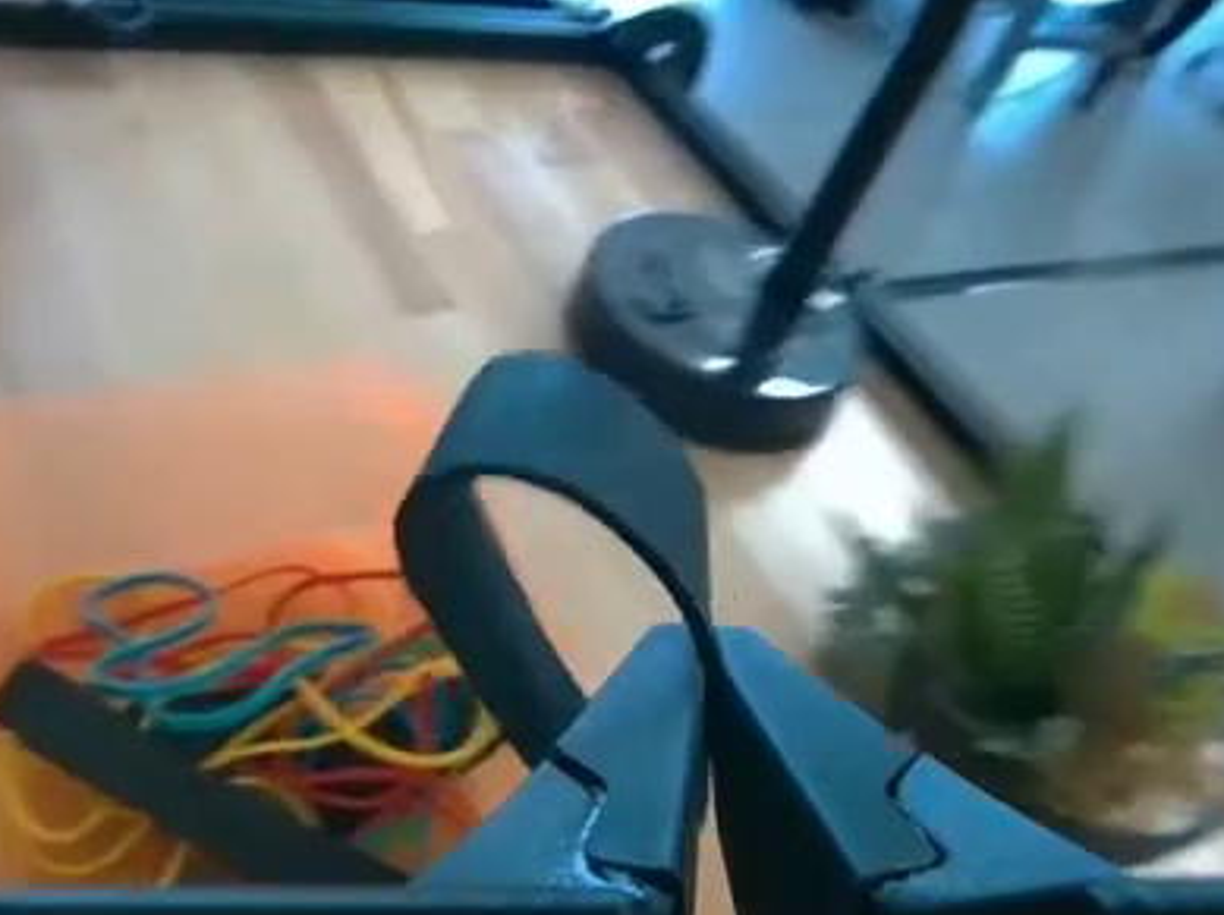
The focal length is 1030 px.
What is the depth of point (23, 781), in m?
0.232
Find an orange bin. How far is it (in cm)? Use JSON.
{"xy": [224, 476], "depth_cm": 33.0}
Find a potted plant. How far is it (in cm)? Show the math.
Position in the image: (1033, 649)
Opposite edges: (929, 523), (1187, 836)
Size in the image = √((1187 - 929)² + (836 - 523)²) = 406 px
Actual size ≈ 11.0 cm
Depth = focal length × actual size / size in the image = 1030 × 11.0 / 406 = 27.9 cm
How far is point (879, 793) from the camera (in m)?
0.070
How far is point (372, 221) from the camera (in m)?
0.446
